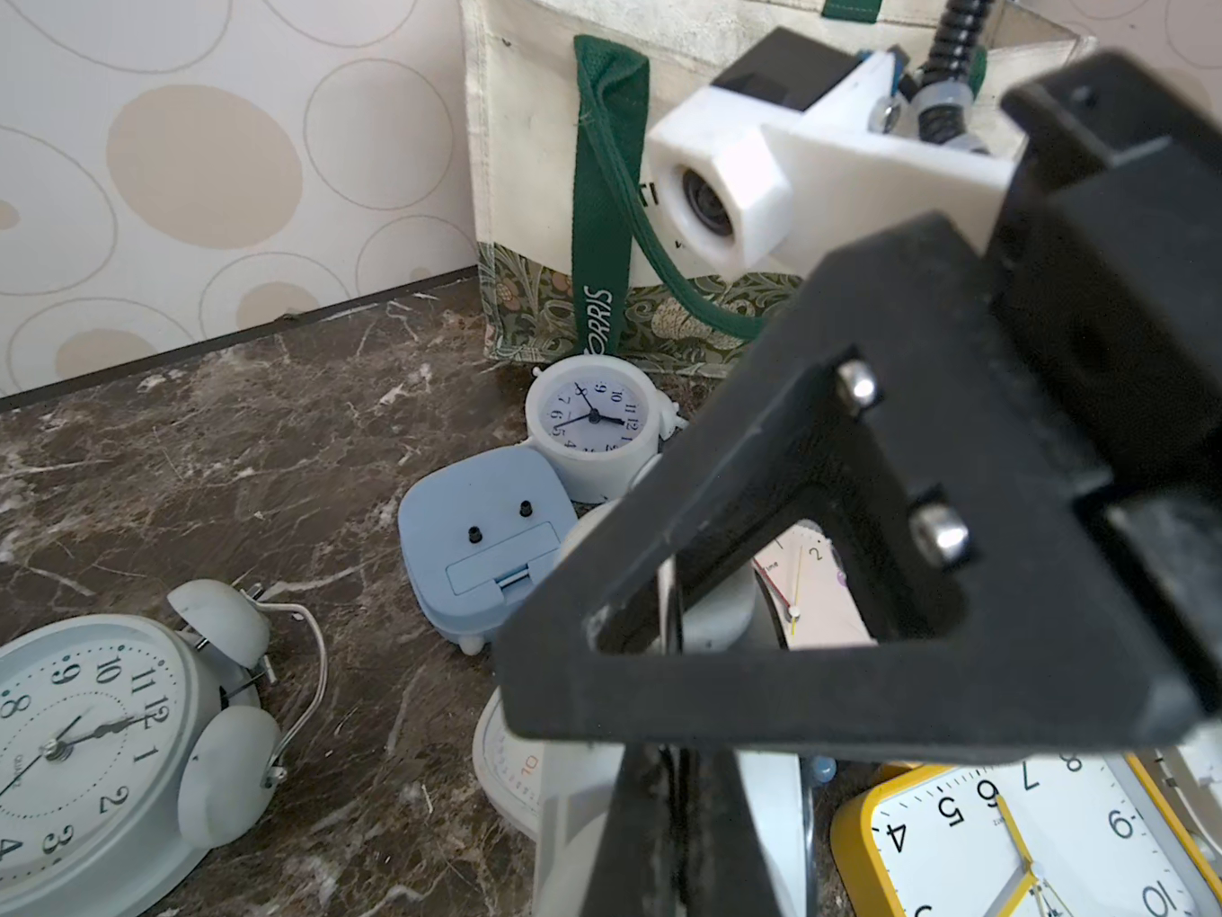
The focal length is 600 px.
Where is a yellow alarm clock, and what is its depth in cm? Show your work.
Pixel: (1033, 859)
Edge pixels: (834, 855), (1200, 855)
Apparent span = 1200 - 834 = 366 px
Real span ≈ 16.0 cm
Distance = focal length × real span / apparent span = 600 × 16.0 / 366 = 26.2 cm
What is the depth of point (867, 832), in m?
0.26
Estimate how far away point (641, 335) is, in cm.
43.4
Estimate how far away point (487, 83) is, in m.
0.32
